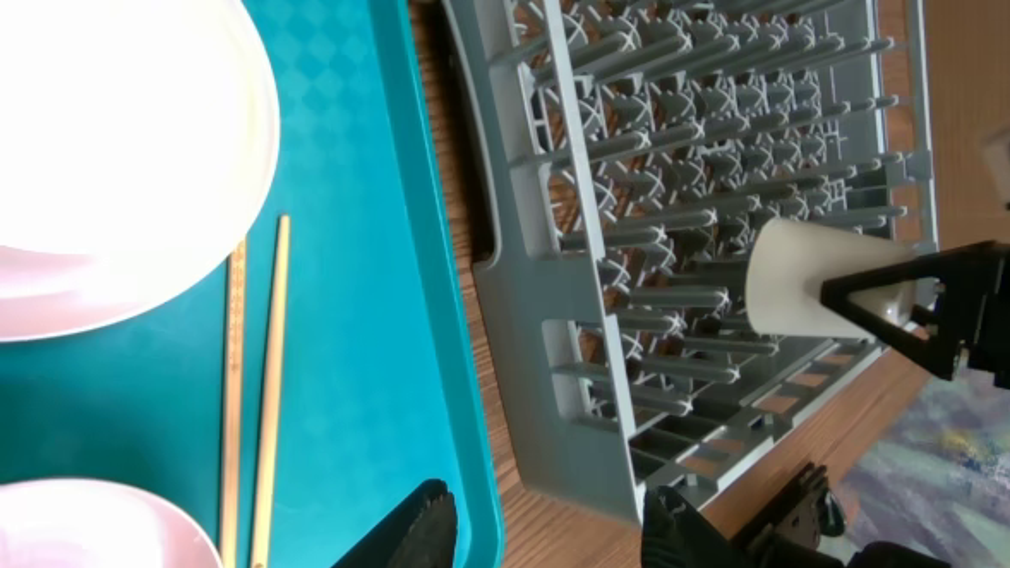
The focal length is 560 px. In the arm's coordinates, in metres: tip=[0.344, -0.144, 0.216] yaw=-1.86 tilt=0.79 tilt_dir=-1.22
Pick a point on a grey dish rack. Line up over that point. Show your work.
Grey dish rack: pixel (703, 160)
Where the gripper would land: (260, 372)
Offset right in the image: about 0.330 m
Offset up in the image: about 0.153 m
Image right, in the arm's axes = (cos(yaw), sin(yaw)) = (cos(-1.86), sin(-1.86)) = (-0.285, -0.958)
Image up, in the arm's axes = (-sin(yaw), cos(yaw)) = (0.958, -0.285)
Move = offset right * image right + offset up * image up = 0.330 * (-0.285, -0.958) + 0.153 * (0.958, -0.285) = (0.053, -0.360) m
Target = tip + move = (0.344, -0.144) + (0.053, -0.360) = (0.397, -0.504) m
Length of the move = sqrt(0.053^2 + (-0.360)^2) = 0.364 m
Lined up before moving (within 0.02 m)? 0.364 >= 0.02, so no
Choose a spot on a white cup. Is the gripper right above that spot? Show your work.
White cup: pixel (806, 254)
Where the gripper would land: (260, 372)
Offset right in the image: about 0.282 m
Offset up in the image: about 0.065 m
Image right, in the arm's axes = (cos(yaw), sin(yaw)) = (cos(-1.86), sin(-1.86)) = (-0.285, -0.958)
Image up, in the arm's axes = (-sin(yaw), cos(yaw)) = (0.958, -0.285)
Move = offset right * image right + offset up * image up = 0.282 * (-0.285, -0.958) + 0.065 * (0.958, -0.285) = (-0.018, -0.289) m
Target = tip + move = (0.344, -0.144) + (-0.018, -0.289) = (0.326, -0.433) m
Length of the move = sqrt((-0.018)^2 + (-0.289)^2) = 0.290 m
Lined up (within 0.02 m)? 0.290 >= 0.02, so no
